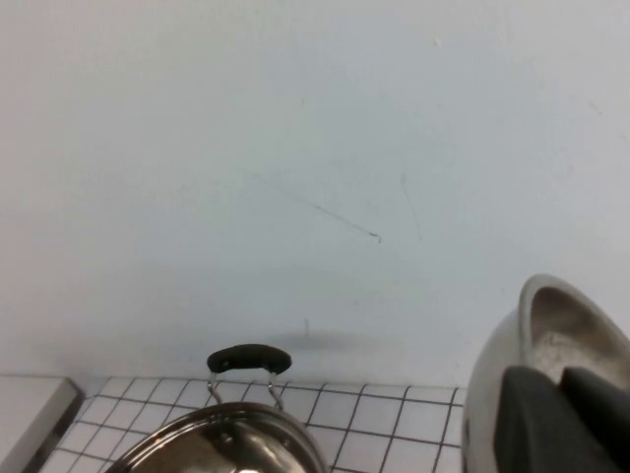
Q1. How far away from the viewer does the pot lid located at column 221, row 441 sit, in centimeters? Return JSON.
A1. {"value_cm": 48.1}

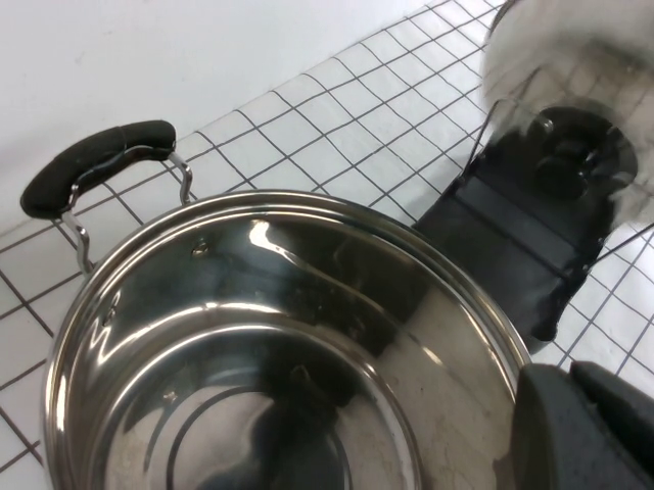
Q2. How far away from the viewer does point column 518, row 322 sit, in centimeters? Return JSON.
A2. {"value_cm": 48.0}

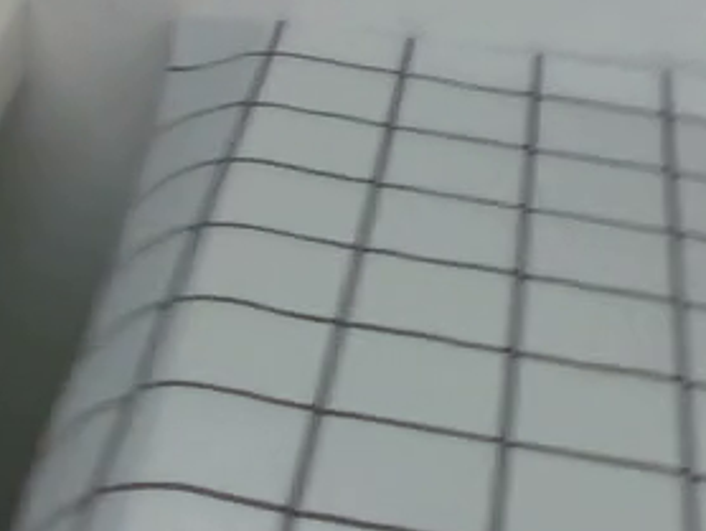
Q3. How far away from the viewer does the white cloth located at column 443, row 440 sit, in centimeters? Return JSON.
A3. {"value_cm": 40.4}

